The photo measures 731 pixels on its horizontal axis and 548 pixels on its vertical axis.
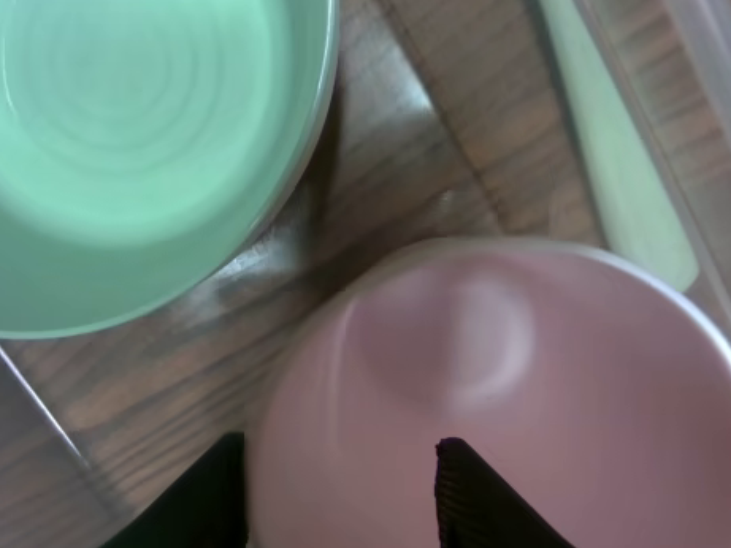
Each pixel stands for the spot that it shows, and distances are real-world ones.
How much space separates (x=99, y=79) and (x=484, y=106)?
0.105m

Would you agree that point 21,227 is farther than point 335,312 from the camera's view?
No

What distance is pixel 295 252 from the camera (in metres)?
0.158

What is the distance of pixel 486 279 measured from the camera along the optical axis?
0.151m

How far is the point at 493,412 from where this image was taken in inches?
6.09

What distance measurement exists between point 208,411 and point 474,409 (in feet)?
0.283

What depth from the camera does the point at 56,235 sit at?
13.0 centimetres

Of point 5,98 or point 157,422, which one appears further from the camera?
point 157,422

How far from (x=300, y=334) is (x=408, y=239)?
1.77 inches

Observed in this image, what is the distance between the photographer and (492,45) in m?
0.145

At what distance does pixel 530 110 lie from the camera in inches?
5.85

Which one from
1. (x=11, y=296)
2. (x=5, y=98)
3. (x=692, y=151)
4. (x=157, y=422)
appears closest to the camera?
(x=11, y=296)

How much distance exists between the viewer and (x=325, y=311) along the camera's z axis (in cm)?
16.0

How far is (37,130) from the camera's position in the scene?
0.132 meters

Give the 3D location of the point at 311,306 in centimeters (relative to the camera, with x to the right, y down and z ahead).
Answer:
(-1.7, 1.0, 16.1)

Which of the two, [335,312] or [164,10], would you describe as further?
[335,312]

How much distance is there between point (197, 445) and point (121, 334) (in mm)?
45

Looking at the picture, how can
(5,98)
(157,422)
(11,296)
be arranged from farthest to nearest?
(157,422)
(5,98)
(11,296)

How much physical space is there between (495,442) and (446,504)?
75mm

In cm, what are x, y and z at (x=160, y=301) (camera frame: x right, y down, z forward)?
(-3.8, 0.5, 9.3)

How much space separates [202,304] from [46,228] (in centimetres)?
4.9

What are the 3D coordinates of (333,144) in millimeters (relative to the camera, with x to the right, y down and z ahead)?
(-9, -38, 152)

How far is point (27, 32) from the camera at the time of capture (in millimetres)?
128
